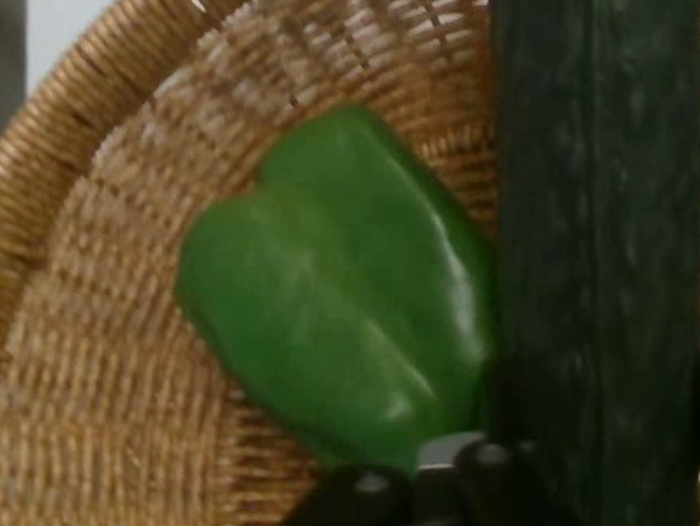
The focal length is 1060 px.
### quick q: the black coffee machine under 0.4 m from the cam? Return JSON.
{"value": null}

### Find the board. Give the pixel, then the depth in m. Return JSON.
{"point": null, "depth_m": null}

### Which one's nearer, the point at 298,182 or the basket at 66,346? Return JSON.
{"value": "point at 298,182"}

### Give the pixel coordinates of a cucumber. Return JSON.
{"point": [602, 168]}

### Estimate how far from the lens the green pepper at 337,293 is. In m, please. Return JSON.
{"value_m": 0.217}

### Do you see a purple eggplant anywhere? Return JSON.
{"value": false}

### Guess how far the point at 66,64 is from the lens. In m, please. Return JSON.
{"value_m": 0.255}

